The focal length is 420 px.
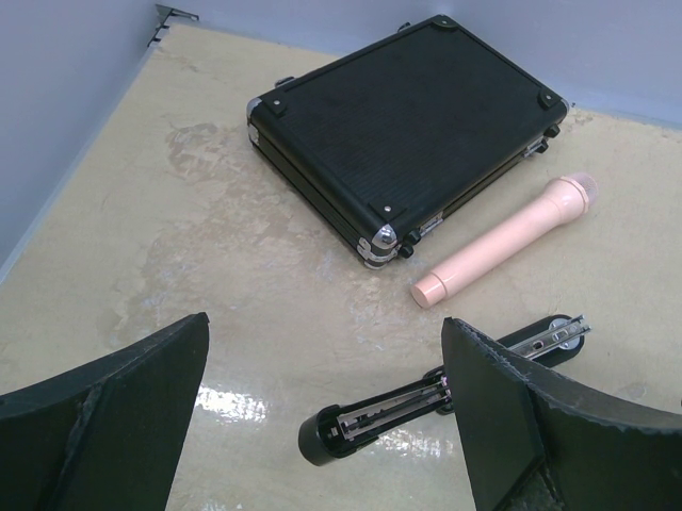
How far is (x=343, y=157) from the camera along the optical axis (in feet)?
1.25

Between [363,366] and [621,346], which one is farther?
[621,346]

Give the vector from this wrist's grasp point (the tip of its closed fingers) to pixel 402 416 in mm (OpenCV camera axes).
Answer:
(43, 78, 120)

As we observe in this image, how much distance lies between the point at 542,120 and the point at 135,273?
1.421 ft

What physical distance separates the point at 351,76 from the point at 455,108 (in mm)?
115

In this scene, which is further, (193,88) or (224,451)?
(193,88)

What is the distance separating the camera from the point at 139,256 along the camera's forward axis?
37.9cm

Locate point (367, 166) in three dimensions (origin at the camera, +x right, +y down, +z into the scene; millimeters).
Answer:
(18, -84, 379)

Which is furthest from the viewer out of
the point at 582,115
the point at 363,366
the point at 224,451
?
the point at 582,115

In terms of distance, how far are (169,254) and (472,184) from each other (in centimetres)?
29.0

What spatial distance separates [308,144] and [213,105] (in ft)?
0.55

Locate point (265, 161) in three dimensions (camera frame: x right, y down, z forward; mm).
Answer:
(-88, -105, 447)

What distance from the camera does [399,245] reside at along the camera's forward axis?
0.37 m

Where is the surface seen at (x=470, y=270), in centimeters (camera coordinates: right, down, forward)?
(11.2, 1.1, 37.8)

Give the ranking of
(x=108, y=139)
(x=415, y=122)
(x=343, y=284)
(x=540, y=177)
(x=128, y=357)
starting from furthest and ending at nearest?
(x=540, y=177)
(x=108, y=139)
(x=415, y=122)
(x=343, y=284)
(x=128, y=357)

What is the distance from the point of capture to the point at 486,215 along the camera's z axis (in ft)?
1.46

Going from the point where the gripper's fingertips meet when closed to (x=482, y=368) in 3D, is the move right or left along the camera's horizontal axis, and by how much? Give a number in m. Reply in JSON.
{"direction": "right", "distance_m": 0.043}

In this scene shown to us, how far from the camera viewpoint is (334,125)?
40.0cm

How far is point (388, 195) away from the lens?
0.36m

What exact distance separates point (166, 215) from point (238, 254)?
3.28 inches

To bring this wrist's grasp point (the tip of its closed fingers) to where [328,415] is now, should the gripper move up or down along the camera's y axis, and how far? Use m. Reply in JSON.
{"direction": "down", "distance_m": 0.062}

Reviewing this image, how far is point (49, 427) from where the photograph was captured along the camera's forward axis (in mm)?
67

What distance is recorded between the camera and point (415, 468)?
1.044 feet

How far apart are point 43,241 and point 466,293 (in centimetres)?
39.5

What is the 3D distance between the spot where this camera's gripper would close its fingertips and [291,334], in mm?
218

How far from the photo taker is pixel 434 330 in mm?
375

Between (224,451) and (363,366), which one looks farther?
(363,366)
